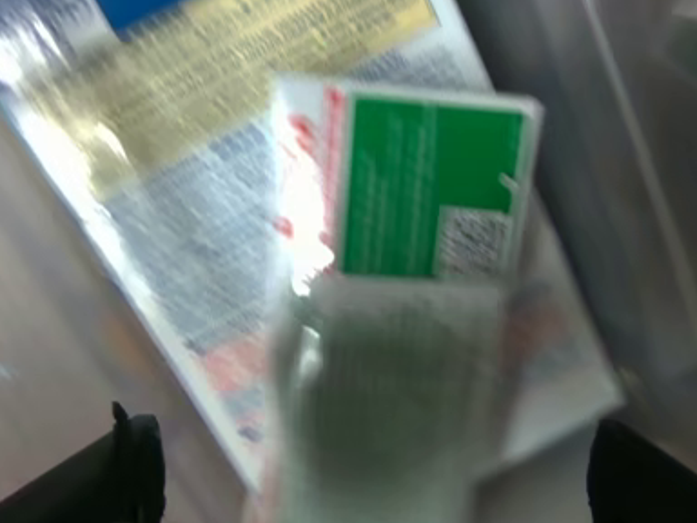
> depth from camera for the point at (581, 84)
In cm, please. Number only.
17.1
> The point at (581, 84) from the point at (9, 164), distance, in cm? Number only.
16.6
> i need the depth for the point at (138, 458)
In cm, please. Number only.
8.7
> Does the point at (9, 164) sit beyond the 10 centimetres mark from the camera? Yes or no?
Yes
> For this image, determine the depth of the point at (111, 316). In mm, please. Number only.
178
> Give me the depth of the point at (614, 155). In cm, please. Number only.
17.7
